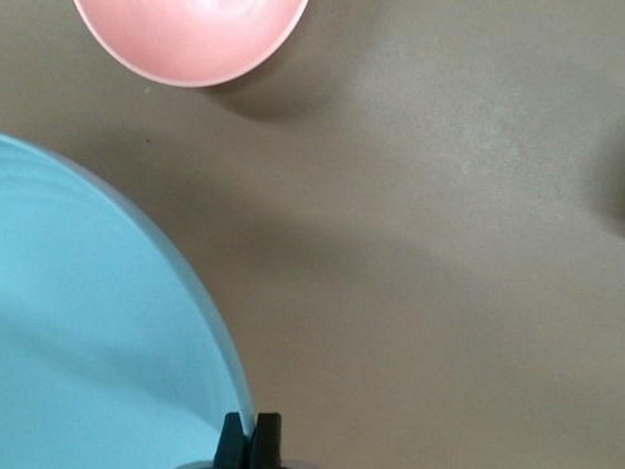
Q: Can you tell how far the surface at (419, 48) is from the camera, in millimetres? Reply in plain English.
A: From the viewpoint of this photo, the surface at (419, 48) is 295 mm away.
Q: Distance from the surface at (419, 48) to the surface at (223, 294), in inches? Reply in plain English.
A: The actual distance between the surface at (223, 294) and the surface at (419, 48) is close to 8.0 in.
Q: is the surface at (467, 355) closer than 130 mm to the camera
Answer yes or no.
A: No.
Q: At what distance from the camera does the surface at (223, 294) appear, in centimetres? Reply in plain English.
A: The camera sees the surface at (223, 294) at a depth of 34.2 cm.
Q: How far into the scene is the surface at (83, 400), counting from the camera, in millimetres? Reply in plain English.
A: Measured from the camera, the surface at (83, 400) is 196 mm away.
